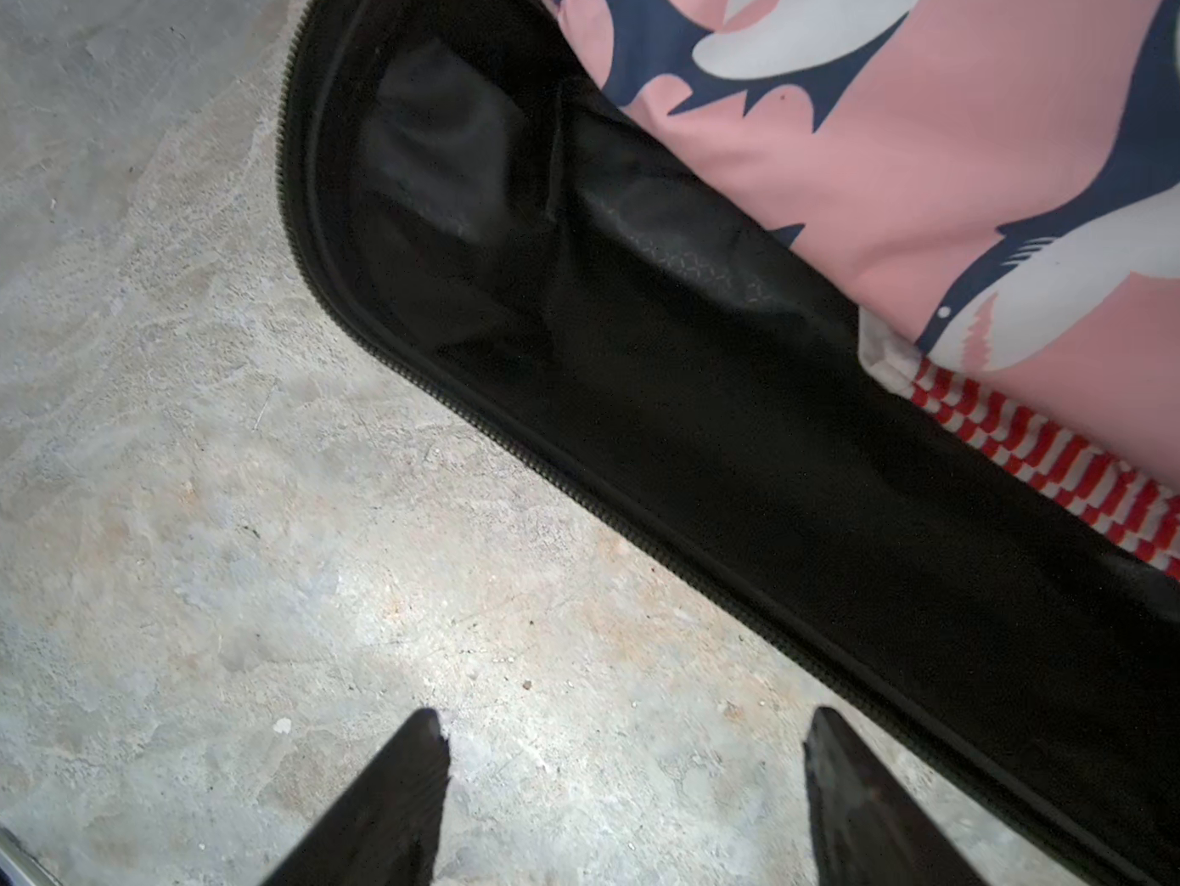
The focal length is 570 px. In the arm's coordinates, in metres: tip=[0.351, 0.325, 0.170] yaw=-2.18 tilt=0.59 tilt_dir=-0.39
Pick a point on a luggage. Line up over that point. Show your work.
Luggage: pixel (525, 257)
Going straight down, the gripper lands at: (658, 579)
Error right in the picture ≈ -0.041 m
Error up in the picture ≈ 0.111 m
Picture right, in the arm's axes = (cos(yaw), sin(yaw)) = (cos(-2.18), sin(-2.18)) = (-0.572, -0.820)
Picture up, in the arm's axes = (-sin(yaw), cos(yaw)) = (0.820, -0.572)
Move = error right × picture right + error up × picture up = -0.041 × (-0.572, -0.820) + 0.111 × (0.820, -0.572) = (0.114, -0.030) m
New position = tip + move = (0.351, 0.325) + (0.114, -0.030) = (0.465, 0.295) m
Length of the move = √(0.114² + (-0.030)²) = 0.118 m
Lined up before the move (within 0.02 m)? 0.118 ≥ 0.02, so no
